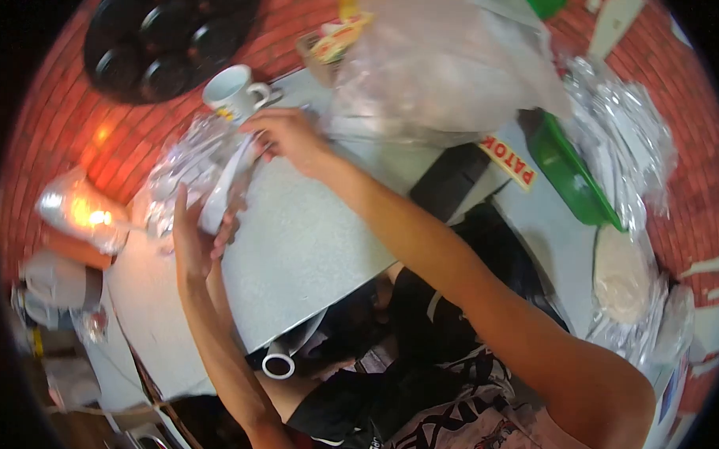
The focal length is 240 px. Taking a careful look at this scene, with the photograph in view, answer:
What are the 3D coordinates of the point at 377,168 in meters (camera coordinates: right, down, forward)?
(0.028, -0.092, 0.387)

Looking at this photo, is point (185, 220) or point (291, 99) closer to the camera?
point (185, 220)

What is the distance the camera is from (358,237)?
1.173 ft

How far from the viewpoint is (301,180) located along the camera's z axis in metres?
0.38

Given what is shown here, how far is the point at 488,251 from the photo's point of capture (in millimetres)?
634

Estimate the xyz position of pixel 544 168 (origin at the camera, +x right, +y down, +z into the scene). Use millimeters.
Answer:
(358, -115, 361)

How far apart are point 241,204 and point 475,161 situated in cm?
45.2

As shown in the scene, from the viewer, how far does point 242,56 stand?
332 millimetres

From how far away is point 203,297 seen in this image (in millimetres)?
272

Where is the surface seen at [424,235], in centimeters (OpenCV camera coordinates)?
(8.0, 1.3, 29.6)

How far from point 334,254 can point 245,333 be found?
192mm

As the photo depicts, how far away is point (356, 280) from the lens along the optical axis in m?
0.34

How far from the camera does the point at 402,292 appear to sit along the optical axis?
0.50m

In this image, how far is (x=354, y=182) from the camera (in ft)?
1.02

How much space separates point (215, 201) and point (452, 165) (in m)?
0.43

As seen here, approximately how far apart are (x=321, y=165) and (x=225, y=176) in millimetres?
142

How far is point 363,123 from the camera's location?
0.998 ft

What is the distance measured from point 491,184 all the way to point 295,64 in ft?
1.48

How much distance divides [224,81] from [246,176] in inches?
6.94
